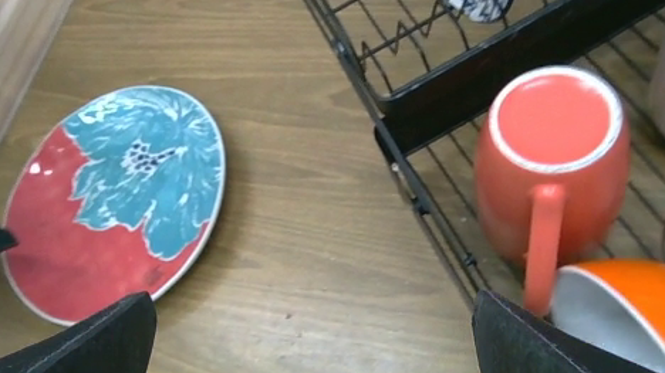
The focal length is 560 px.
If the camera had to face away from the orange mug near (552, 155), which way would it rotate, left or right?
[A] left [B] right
A
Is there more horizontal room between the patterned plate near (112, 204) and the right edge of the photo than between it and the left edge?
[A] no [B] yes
B
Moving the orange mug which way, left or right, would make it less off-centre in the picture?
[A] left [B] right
A
